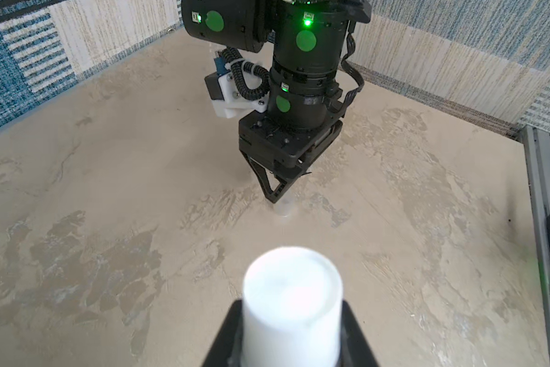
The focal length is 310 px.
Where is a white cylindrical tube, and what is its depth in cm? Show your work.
Pixel: (292, 304)
Edge pixels: (243, 336), (339, 339)
Span in pixels = √((339 - 243)² + (339 - 336)²) = 96 px
Physical span ≈ 2.2 cm
Distance from the camera = focal length · physical span / span in pixels = 310 · 2.2 / 96 = 7.1 cm
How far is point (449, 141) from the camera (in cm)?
53.7
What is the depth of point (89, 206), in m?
0.37
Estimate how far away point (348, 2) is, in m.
0.22
